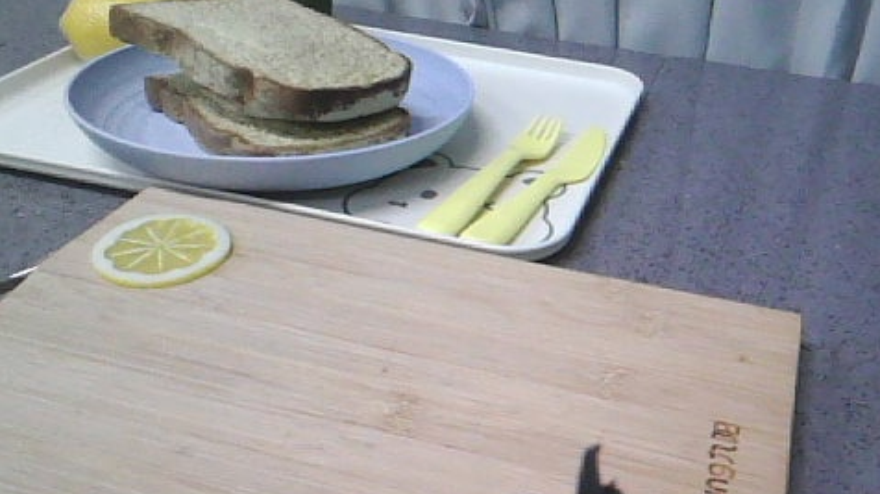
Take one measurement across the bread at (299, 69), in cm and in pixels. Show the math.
Physical size ≈ 14.8 cm
Opposite edges: (142, 2), (388, 108)
Apparent size = √((388 − 142)² + (108 − 2)²) = 268 px
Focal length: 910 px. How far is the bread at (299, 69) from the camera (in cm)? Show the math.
Distance from the camera = focal length × physical size ÷ apparent size = 910 × 14.8 ÷ 268 = 50.3 cm
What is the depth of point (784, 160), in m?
0.584
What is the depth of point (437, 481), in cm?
31.3
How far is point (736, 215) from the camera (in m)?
0.519
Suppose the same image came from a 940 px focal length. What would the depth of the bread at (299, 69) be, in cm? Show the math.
Distance from the camera = focal length × physical size ÷ apparent size = 940 × 14.8 ÷ 268 = 51.9 cm
